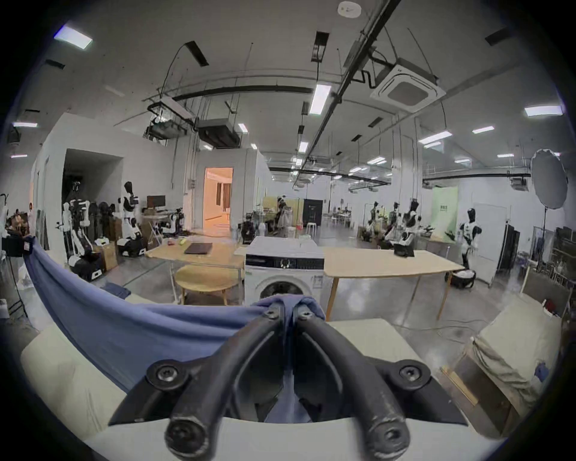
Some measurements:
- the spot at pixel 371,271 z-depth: 1.25 m
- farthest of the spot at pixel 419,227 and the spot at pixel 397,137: the spot at pixel 397,137
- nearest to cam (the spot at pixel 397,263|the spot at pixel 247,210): the spot at pixel 397,263
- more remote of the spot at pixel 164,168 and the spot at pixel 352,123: the spot at pixel 352,123
